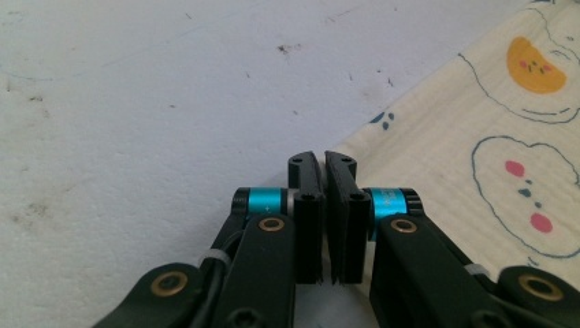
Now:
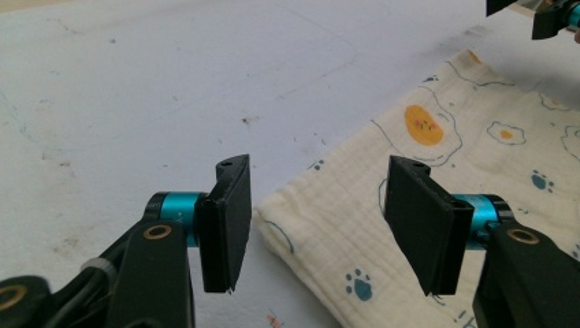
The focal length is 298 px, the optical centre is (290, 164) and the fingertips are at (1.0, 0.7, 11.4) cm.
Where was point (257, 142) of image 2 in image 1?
[299, 79]
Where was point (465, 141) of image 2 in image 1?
out of view
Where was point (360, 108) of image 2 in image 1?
[441, 38]
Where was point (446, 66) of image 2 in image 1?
out of view
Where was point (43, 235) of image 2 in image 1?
[0, 197]
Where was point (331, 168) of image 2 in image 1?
[404, 126]
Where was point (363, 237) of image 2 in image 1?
[451, 223]
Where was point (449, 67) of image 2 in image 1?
out of view
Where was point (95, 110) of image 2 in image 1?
[80, 27]
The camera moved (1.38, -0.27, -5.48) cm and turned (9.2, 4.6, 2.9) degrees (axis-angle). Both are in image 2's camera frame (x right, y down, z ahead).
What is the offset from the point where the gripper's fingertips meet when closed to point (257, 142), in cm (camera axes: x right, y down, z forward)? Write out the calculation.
Same point in image 1: (299, 79)
Lens distortion: small
Corrected for the turn = (299, 79) rotated by (-9.2, -4.6, -2.9) degrees = (272, 129)
Parallax in x = 272 − 257 = 15 px
Pixels from centre = 272 − 290 = -18 px
Depth = (focal length × move right − pixels from centre × move ahead) / parallax = (298 × 1.38 − (-18) × (-5.48)) / 15 = (411.24 − 98.64) / 15 = 312.6 / 15 = 20.8 cm
Right of the camera = (x − centre x) × depth / focal length = (257 − 290) × 20.8 / 298 = -2.3 cm
Down from the camera = (y − centre y) × depth / focal length = (142 − 164) × 20.8 / 298 = -1.5 cm
From the fingertips = (right, down, depth) − fingertips = (-2.3, -1.5, 20.8) − (1.0, 0.7, 11.4) = (-3.3, -2.2, 9.4) cm
Between the fingers? no
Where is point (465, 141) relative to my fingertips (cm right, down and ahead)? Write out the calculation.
Same point in image 1: out of view, so can't triangulate
Estimated depth ≈ 23.9 cm
Right of the camera ≈ 14.2 cm
Down from the camera ≈ -1.8 cm
From the fingertips = (right, down, depth) − fingertips = (14.2, -1.8, 23.9) − (1.0, 0.7, 11.4) = (13.2, -2.5, 12.5) cm
Between the fingers? no
